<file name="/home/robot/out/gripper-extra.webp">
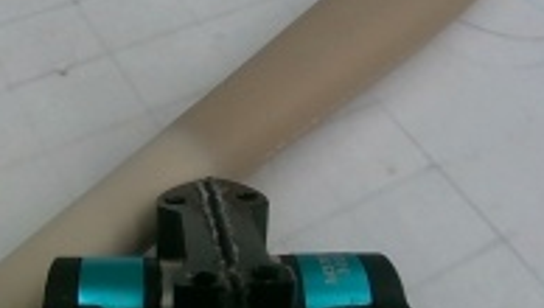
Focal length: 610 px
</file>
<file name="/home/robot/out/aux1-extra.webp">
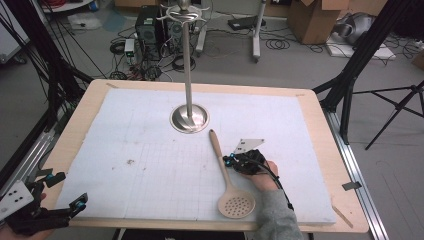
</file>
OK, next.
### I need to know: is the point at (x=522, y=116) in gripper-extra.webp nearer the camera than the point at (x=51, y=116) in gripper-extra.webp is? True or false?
False.

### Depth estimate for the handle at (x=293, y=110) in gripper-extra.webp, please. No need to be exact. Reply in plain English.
Maybe 0.12 m.

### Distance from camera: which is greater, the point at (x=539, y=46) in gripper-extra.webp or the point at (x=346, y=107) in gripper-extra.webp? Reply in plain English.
That would be the point at (x=539, y=46) in gripper-extra.webp.

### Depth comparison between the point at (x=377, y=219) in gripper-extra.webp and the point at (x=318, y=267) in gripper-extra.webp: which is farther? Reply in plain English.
The point at (x=377, y=219) in gripper-extra.webp.

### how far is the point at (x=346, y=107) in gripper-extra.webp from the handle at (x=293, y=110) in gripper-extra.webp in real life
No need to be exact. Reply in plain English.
Straight line: 0.03 m.

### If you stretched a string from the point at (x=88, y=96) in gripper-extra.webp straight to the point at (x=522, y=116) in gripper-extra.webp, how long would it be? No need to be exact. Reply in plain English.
About 0.10 m, straight-line.

